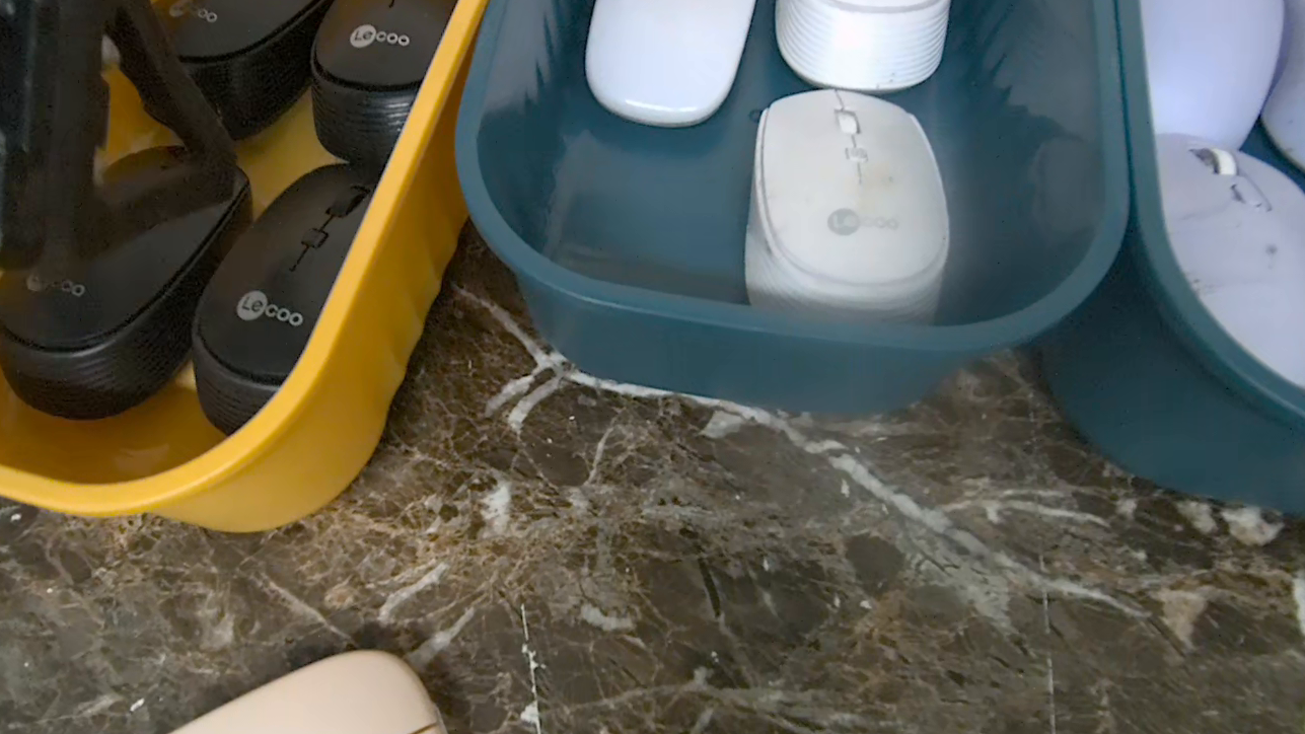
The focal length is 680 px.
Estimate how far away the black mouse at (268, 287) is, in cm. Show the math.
Real size: about 8.7 cm
Endpoints: (209, 419), (324, 167)
Size in the image = sqrt((324 - 209)^2 + (419 - 167)^2) = 277 px
Distance from the camera = focal length * real size / size in the image = 680 * 8.7 / 277 = 21.4 cm
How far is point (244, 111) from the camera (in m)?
0.25
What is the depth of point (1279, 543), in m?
0.20
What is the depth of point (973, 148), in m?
0.23
